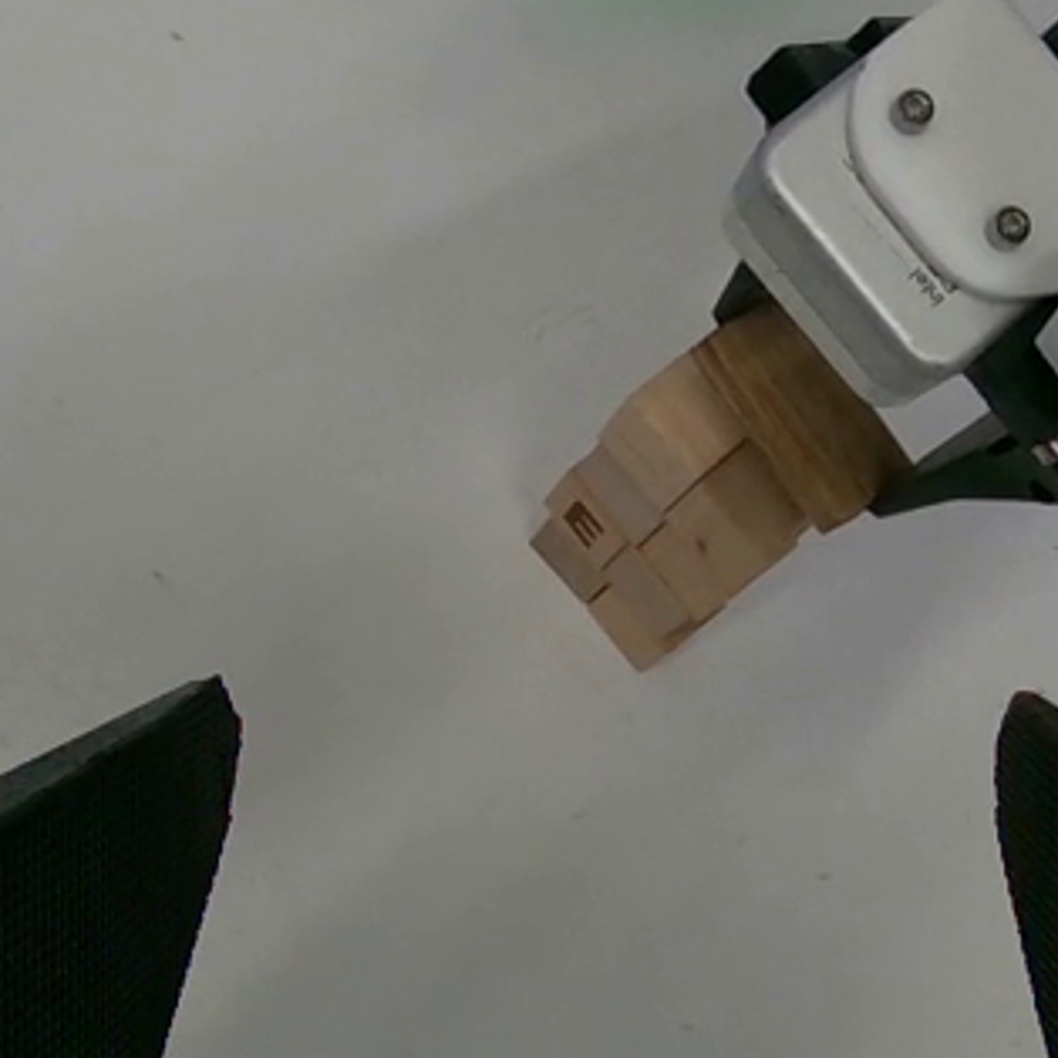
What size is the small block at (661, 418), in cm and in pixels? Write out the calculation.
Real span: about 2.8 cm
Endpoints: (637, 391), (706, 469)
Span in pixels = sqrt((706 - 637)^2 + (469 - 391)^2) = 104 px
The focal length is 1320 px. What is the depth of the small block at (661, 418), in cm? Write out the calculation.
Distance from the camera = focal length * real span / span in pixels = 1320 * 2.8 / 104 = 35.5 cm
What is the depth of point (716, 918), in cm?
44.6
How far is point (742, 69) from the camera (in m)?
0.56
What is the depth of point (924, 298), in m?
0.17
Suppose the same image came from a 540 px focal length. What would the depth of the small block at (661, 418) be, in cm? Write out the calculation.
Distance from the camera = focal length * real span / span in pixels = 540 * 2.8 / 104 = 14.5 cm
